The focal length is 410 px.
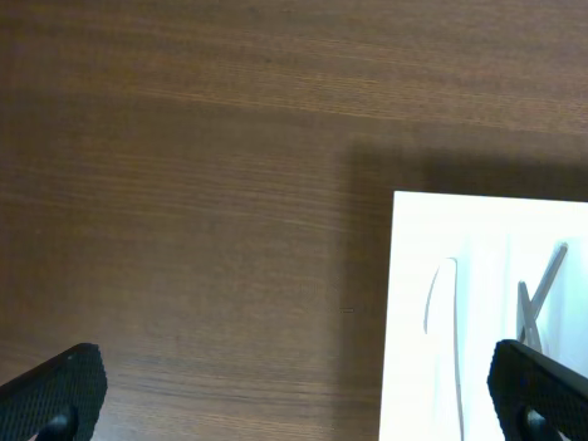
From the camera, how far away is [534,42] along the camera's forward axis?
0.357m

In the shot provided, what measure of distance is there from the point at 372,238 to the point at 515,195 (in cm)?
13.2

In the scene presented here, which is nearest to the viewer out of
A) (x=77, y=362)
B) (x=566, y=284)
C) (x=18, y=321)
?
(x=77, y=362)

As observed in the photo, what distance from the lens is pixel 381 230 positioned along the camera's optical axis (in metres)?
0.362

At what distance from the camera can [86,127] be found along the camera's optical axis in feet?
1.239

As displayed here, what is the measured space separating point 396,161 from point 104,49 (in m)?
0.287

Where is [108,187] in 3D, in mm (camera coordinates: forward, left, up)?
(376, 170, 30)

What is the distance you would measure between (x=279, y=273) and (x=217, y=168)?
0.109 m

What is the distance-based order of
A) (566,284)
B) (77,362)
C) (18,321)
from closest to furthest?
1. (77,362)
2. (566,284)
3. (18,321)

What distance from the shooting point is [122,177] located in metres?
0.375

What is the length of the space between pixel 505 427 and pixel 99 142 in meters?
0.384

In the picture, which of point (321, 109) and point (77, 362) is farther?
point (321, 109)

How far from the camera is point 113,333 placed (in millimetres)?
374

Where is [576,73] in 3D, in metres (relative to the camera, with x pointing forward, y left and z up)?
(0.354, -0.251, 0.131)

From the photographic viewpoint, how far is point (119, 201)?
37.5 centimetres

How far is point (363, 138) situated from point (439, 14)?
131 millimetres

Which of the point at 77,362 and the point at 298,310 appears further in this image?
the point at 298,310

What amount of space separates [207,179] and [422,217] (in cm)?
19.0

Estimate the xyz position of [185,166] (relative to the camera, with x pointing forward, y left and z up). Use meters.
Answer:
(0.372, 0.099, 0.049)

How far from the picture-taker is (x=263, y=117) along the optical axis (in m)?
0.369

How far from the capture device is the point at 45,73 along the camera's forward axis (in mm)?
380

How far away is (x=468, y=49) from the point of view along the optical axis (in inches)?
14.16

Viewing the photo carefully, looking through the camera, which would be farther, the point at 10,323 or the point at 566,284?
the point at 10,323
